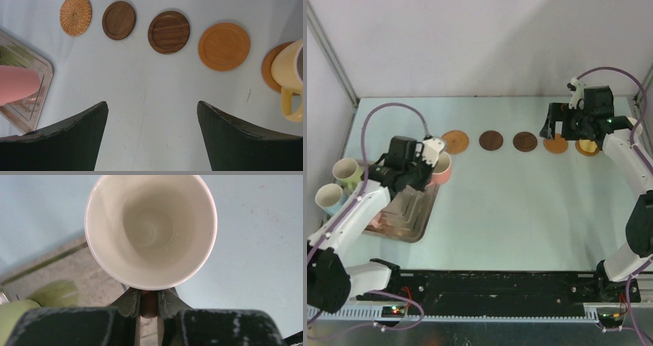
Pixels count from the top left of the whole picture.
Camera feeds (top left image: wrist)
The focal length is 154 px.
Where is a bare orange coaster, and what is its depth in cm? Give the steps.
Position in the image: (224, 46)
Edge pixels: (224, 22), (224, 70)
Apparent size = 70 − 22 = 48 px
Physical size ≈ 9.0 cm
Depth = focal length × physical size / apparent size = 154 × 9.0 / 48 = 28.9 cm
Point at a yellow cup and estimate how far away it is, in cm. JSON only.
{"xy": [287, 67], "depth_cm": 18.5}
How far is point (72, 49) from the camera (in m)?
0.42
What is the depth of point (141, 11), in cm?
34.3
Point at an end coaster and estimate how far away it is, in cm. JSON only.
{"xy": [268, 69], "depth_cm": 26.2}
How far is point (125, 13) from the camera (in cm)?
35.3
